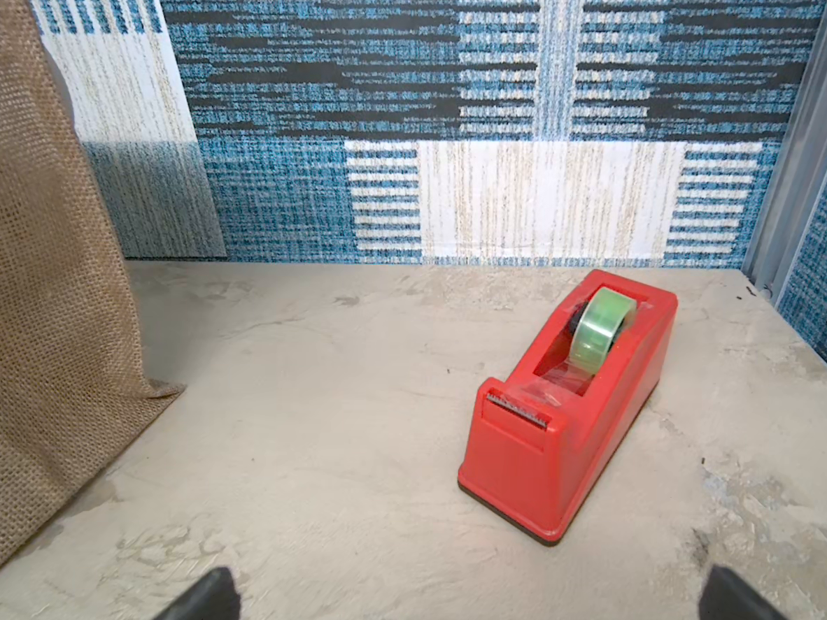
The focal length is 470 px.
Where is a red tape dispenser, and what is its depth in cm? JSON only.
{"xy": [555, 417], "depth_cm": 20.6}
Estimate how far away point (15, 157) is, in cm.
22.0
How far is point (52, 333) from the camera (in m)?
0.25
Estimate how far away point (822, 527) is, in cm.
24.1
